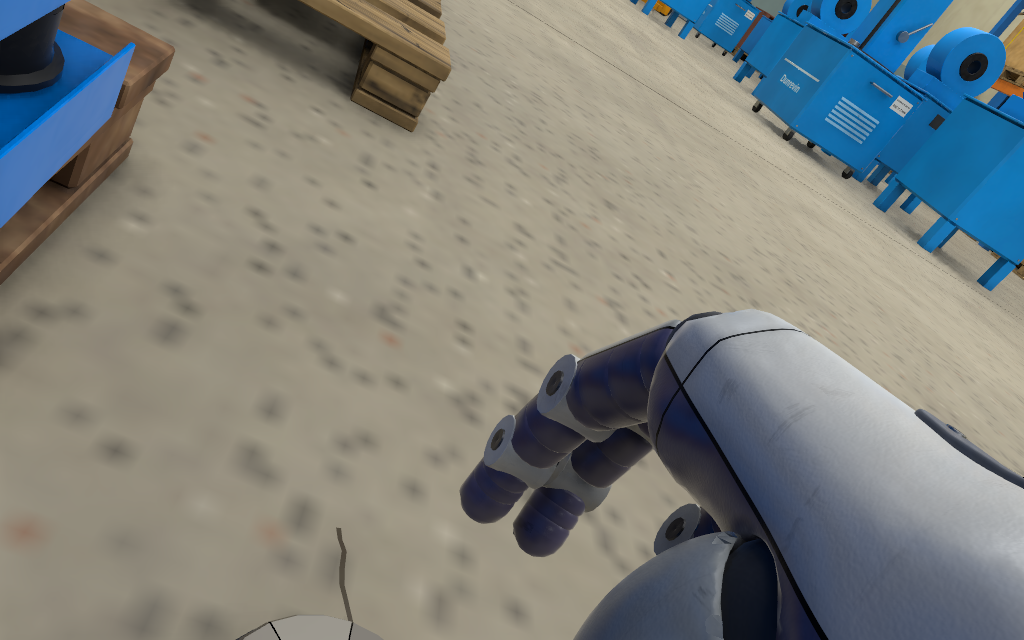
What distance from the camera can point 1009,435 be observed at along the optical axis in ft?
5.075

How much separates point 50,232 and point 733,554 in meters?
0.513

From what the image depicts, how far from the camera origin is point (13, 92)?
0.345 meters

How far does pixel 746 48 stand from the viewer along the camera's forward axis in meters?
9.907

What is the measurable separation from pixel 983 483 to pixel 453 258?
0.724 metres

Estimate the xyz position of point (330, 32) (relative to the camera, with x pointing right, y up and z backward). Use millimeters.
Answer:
(-277, 439, -1193)

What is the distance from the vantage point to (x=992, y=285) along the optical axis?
3.858 meters

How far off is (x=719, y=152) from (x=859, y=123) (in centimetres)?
223.9

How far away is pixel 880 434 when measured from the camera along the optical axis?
96 millimetres

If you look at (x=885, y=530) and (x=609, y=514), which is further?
(x=609, y=514)

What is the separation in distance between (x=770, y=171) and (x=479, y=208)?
7.138 ft

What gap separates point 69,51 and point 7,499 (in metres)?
0.228

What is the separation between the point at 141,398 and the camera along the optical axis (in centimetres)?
43.3

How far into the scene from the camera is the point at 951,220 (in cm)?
365.2

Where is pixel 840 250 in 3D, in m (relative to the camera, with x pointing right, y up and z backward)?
(0.950, 0.201, -2.258)

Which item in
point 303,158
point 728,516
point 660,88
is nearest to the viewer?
point 728,516

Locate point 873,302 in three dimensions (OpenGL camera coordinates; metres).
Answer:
(0.874, 0.042, -1.888)

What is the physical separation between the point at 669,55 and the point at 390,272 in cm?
439.8

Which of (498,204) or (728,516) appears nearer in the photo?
(728,516)

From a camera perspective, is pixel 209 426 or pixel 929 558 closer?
pixel 929 558

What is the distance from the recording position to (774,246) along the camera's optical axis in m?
1.767

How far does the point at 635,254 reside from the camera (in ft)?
3.755

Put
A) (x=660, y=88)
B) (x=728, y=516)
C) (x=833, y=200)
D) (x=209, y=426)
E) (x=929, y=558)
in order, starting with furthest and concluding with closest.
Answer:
(x=833, y=200)
(x=660, y=88)
(x=209, y=426)
(x=728, y=516)
(x=929, y=558)
